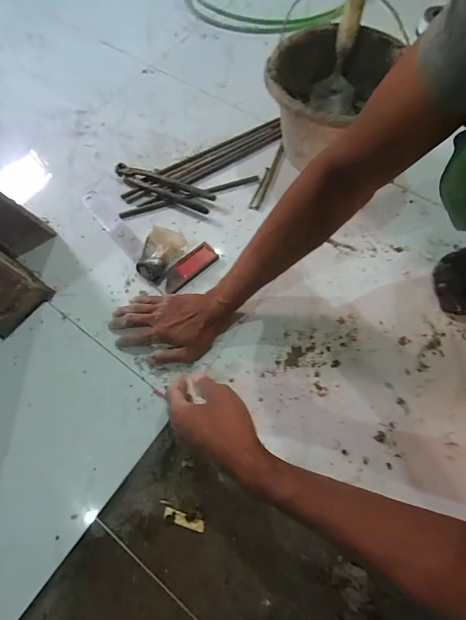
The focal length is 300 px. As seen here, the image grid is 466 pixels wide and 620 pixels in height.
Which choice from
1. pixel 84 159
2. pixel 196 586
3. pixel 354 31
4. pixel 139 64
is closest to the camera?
pixel 196 586

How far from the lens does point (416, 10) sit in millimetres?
1077

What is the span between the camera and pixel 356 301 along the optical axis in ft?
1.740

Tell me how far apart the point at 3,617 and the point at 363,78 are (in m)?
1.065

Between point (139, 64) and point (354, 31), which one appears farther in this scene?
point (139, 64)

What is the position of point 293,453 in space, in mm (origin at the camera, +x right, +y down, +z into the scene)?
(90, 215, 448)

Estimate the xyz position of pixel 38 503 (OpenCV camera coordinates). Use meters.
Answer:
(-0.287, 0.286, 0.442)

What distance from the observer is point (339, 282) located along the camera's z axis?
21.48 inches

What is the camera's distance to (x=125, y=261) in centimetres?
57.0

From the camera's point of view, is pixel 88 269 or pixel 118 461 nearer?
pixel 118 461

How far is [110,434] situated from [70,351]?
0.519 feet

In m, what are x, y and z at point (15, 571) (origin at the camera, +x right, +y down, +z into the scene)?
(-0.299, 0.361, 0.412)

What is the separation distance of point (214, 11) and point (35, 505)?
1234 millimetres

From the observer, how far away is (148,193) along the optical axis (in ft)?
2.023

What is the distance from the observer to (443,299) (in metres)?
0.520

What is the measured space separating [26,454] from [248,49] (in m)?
1.127

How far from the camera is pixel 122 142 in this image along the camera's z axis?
689 mm

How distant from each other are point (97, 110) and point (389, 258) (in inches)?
29.50

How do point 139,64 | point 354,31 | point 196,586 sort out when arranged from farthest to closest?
1. point 139,64
2. point 354,31
3. point 196,586

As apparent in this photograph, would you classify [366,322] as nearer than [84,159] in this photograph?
Yes

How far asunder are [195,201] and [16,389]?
0.464 metres

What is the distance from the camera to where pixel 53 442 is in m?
0.468

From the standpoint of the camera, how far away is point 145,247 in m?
0.562
